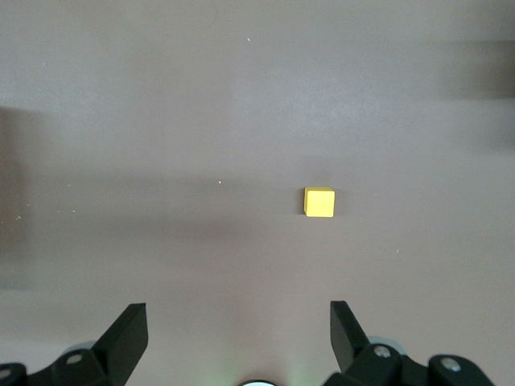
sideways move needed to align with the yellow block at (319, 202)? For the yellow block at (319, 202): 126 mm to the right.
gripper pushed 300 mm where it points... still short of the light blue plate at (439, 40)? I can't see the light blue plate here.
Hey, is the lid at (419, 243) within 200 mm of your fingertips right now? I can't see the lid here.
